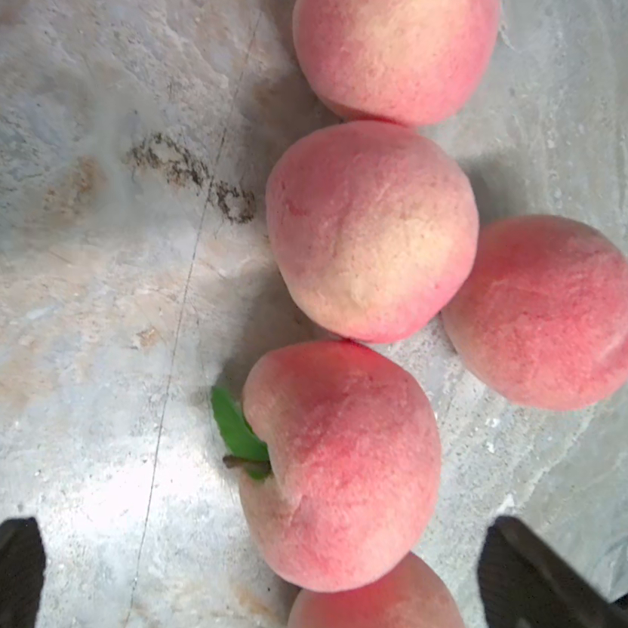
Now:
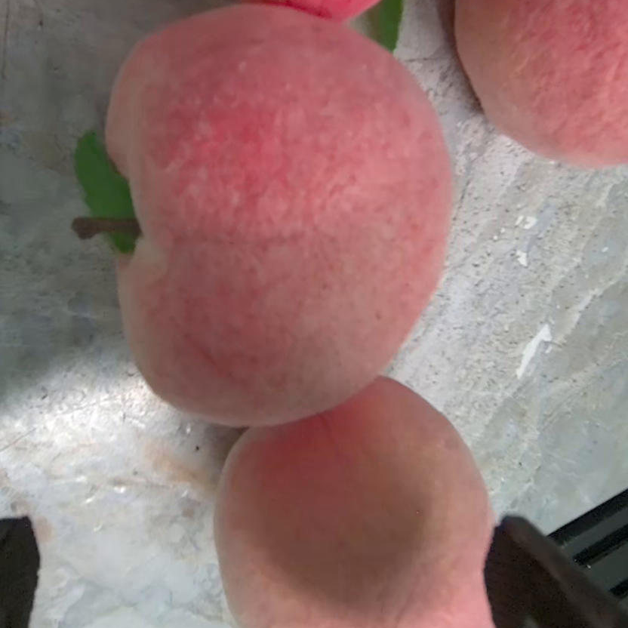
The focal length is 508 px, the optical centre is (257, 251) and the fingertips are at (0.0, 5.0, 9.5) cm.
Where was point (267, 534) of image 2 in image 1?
out of view
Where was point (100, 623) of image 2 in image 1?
out of view
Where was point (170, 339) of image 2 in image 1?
[293, 545]
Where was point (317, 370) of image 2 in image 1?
[371, 565]
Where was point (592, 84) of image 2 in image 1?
[521, 377]
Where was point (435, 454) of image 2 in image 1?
[434, 607]
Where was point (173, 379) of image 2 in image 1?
[291, 566]
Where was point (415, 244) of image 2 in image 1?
[422, 497]
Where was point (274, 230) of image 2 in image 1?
[354, 498]
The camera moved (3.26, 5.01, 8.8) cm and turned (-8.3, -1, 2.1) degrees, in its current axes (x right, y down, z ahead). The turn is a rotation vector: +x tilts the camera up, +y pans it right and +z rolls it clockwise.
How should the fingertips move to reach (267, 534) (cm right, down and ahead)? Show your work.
Match in image 1: out of view, so can't triangulate
Depth by eye ~ 11.5 cm
Right of the camera ~ 0.2 cm
Down from the camera ~ 6.0 cm
From the fingertips = (right, down, depth) - fingertips = (0.2, 6.0, 11.5) - (0.0, 5.0, 9.5) = (0.2, 1.0, 2.0) cm
Would the fingertips close on that exact spot? maybe
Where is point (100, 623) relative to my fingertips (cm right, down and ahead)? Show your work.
Match in image 1: out of view, so can't triangulate
Depth by eye ~ 16.1 cm
Right of the camera ~ -5.0 cm
Down from the camera ~ 11.0 cm
From the fingertips = (right, down, depth) - fingertips = (-5.0, 11.0, 16.1) - (0.0, 5.0, 9.5) = (-5.0, 6.0, 6.6) cm
Would the fingertips close on that exact spot? no
